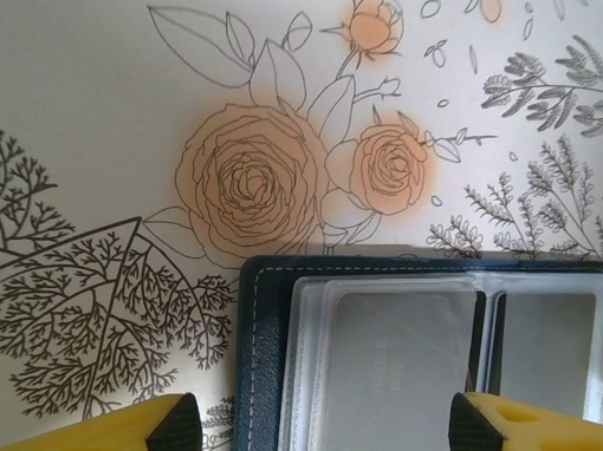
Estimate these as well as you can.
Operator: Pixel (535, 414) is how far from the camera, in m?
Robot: Around 0.074 m.
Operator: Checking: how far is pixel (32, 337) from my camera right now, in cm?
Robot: Around 9.6 cm.
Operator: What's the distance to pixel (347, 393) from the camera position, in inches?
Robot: Around 4.6 in.
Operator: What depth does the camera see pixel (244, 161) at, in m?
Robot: Around 0.114 m.
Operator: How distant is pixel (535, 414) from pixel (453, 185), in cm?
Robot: Around 8.5 cm.
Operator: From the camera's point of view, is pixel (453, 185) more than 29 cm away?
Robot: Nope.
